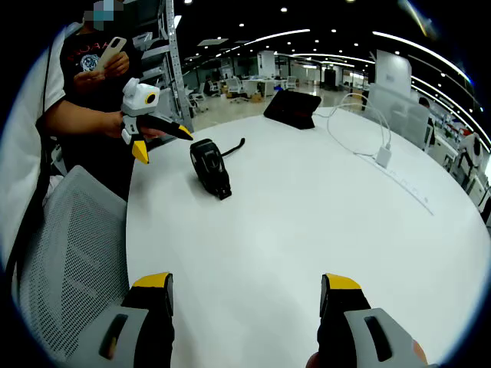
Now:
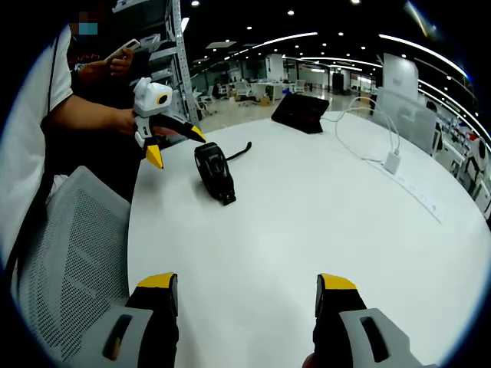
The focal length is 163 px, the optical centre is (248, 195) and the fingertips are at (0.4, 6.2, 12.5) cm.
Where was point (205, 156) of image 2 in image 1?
[201, 152]
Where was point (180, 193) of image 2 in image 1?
[176, 190]
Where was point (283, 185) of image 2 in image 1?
[277, 180]
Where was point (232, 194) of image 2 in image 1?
[228, 188]
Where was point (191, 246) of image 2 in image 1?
[188, 242]
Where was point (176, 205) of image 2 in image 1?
[171, 201]
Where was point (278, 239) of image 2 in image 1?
[274, 233]
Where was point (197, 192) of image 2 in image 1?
[193, 188]
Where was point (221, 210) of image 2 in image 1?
[217, 205]
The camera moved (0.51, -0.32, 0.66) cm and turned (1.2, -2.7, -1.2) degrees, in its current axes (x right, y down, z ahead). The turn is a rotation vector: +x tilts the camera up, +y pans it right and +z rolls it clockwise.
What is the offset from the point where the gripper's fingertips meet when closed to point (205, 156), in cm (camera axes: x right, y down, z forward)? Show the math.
Match in image 1: (201, 152)
Lens distortion: small
Corrected for the turn = (201, 152) rotated by (-1.2, 2.7, 1.2) degrees = (210, 155)
Shift in x = 210 - 205 = 5 px, too small to triangulate
Depth ≈ 25.3 cm
Right of the camera ≈ -7.0 cm
Down from the camera ≈ -6.4 cm
From the fingertips = (right, down, depth) - fingertips = (-7.0, -6.4, 25.3) - (0.4, 6.2, 12.5) = (-7.4, -12.6, 12.8) cm
Would closing now pinch that exact spot? no
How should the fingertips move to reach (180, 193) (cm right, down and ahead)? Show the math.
Match in image 1: (176, 190)
Lens distortion: small
Corrected for the turn = (176, 190) rotated by (-1.2, 2.7, 1.2) degrees = (185, 192)
Shift in x = 185 - 180 = 5 px, too small to triangulate
Depth ≈ 31.4 cm
Right of the camera ≈ -13.9 cm
Down from the camera ≈ -0.3 cm
From the fingertips = (right, down, depth) - fingertips = (-13.9, -0.3, 31.4) - (0.4, 6.2, 12.5) = (-14.3, -6.5, 18.9) cm
Would closing now pinch that exact spot? no
